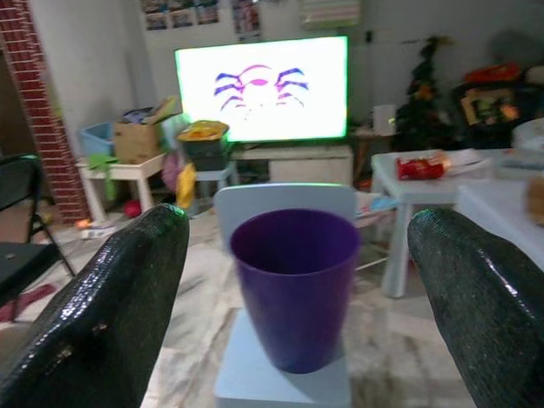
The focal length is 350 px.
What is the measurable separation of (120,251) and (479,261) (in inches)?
2.80

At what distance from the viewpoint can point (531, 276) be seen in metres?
0.066

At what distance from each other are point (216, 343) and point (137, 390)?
131.8 cm

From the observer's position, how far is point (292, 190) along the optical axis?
0.903 meters

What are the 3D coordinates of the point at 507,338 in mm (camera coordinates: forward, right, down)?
(63, 42, 24)

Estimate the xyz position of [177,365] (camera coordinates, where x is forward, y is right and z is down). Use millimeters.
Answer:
(1213, -323, 550)

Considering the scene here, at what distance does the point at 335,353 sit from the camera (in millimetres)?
853

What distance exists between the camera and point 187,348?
128.1 centimetres

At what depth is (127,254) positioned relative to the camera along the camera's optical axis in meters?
0.070

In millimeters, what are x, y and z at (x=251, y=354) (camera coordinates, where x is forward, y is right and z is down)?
(879, -49, 370)

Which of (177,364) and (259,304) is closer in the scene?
(259,304)

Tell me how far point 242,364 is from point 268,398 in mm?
100

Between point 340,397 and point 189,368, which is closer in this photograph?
point 340,397

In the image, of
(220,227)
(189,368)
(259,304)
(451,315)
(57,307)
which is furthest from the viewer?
(189,368)

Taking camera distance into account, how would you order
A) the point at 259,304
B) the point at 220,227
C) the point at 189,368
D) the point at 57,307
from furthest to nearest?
the point at 189,368
the point at 220,227
the point at 259,304
the point at 57,307

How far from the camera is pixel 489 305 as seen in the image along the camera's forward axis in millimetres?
67

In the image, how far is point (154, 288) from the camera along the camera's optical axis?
2.91 inches

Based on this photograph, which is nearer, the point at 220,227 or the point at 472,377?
the point at 472,377

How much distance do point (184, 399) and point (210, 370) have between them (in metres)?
0.122

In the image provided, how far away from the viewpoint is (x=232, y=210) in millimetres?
934

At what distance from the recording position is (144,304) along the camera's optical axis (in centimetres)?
6.9

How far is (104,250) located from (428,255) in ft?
0.250

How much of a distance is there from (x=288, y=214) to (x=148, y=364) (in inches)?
31.51
